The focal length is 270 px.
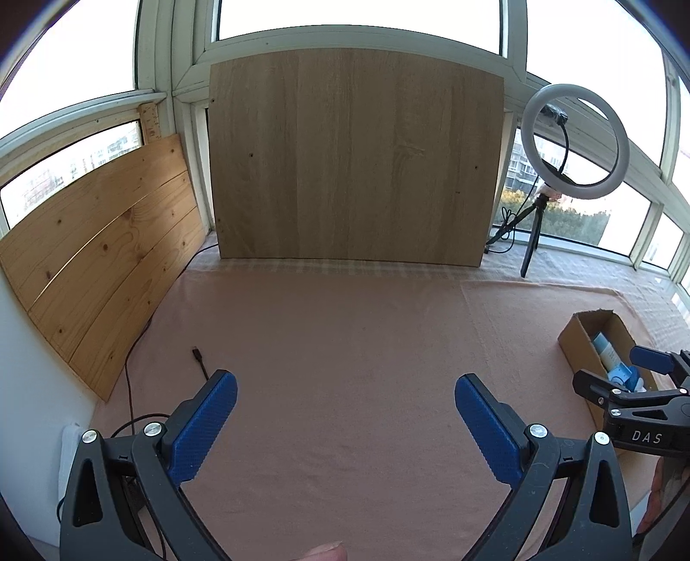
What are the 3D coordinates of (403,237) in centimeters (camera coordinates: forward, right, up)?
(49.9, 11.0, 11.3)

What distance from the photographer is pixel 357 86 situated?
35.4cm

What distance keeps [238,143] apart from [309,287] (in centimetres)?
30.4

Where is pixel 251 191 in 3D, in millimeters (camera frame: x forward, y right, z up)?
(455, -179, 197)

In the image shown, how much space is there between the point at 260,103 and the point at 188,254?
353 mm

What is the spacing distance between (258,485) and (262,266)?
39.2 centimetres

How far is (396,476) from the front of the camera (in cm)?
23.6

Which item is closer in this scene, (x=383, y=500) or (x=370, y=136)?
(x=383, y=500)

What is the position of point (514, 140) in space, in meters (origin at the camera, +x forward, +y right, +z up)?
(0.452, 0.393, 0.360)

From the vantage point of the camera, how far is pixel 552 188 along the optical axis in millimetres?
422

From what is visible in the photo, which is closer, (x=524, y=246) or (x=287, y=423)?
(x=287, y=423)

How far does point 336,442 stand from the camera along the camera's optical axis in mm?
266

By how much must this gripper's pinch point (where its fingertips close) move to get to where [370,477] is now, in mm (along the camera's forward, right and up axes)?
(105, 26, -158)

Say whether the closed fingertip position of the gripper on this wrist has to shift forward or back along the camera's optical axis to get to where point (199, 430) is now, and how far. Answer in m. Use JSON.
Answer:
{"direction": "back", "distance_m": 0.060}

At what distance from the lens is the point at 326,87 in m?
0.356

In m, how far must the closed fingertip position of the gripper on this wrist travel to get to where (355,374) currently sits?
0.216

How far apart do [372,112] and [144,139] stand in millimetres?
427

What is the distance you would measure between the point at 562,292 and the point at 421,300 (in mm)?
376

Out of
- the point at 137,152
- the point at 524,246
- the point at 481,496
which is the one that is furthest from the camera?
the point at 524,246

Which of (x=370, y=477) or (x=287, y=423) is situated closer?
(x=370, y=477)

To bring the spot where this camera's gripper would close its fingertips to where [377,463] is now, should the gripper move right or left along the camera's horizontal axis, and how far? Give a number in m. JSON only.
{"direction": "right", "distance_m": 0.035}

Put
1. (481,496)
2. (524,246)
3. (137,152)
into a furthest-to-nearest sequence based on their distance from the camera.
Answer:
1. (524,246)
2. (137,152)
3. (481,496)

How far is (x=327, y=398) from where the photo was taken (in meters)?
0.309

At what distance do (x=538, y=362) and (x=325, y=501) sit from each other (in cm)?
36.9

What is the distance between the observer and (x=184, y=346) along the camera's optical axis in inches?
13.88

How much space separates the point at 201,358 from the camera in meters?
0.338

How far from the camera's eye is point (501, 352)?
35.9 centimetres
